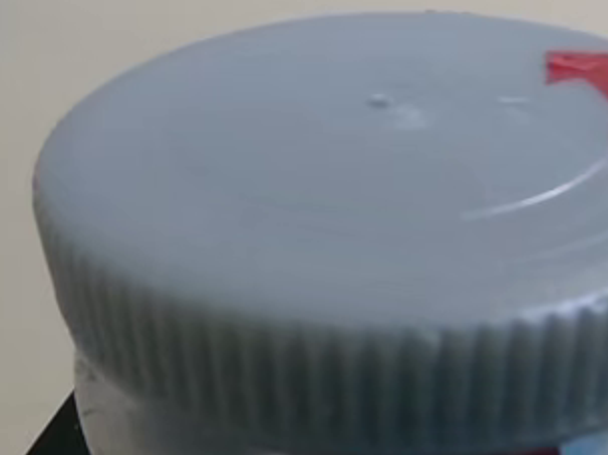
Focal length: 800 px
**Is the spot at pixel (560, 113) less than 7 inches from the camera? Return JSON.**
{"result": true}

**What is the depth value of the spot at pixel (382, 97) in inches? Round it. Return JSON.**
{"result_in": 3}

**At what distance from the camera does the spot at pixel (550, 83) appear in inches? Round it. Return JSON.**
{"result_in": 3}

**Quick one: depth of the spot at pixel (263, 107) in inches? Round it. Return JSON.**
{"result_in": 3}

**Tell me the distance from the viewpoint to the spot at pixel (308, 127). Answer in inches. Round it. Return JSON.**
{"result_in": 3}

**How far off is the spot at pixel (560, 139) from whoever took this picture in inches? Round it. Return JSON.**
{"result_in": 3}

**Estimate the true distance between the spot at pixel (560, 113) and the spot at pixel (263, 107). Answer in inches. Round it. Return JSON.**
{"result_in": 1}

